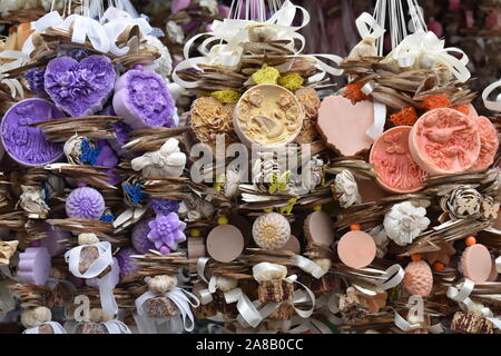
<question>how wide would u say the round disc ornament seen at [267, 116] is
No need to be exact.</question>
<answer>7 cm</answer>
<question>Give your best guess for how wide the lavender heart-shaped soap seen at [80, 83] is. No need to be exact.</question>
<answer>7 cm</answer>
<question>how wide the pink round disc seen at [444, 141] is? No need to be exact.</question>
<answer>7 cm</answer>
